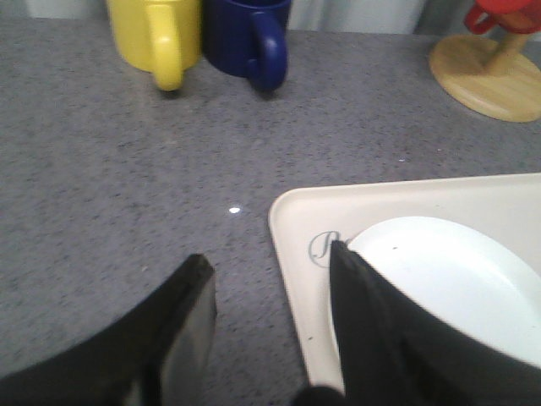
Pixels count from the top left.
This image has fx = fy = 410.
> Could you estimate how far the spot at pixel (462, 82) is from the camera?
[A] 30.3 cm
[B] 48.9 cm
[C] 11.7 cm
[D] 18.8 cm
[B] 48.9 cm
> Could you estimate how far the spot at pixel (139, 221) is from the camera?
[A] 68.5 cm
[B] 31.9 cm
[B] 31.9 cm
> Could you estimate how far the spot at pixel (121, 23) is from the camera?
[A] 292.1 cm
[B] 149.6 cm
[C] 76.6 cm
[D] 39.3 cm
[D] 39.3 cm
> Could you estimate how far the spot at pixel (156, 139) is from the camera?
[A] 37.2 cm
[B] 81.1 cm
[A] 37.2 cm
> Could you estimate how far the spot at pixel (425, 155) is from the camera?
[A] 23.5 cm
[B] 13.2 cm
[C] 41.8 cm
[C] 41.8 cm
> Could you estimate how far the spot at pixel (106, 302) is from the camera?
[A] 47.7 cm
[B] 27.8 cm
[B] 27.8 cm
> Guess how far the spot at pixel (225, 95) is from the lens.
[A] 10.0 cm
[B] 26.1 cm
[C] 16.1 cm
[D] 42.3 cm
[D] 42.3 cm
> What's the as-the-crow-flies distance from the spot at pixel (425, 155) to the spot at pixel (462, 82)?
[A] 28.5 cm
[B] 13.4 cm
[B] 13.4 cm
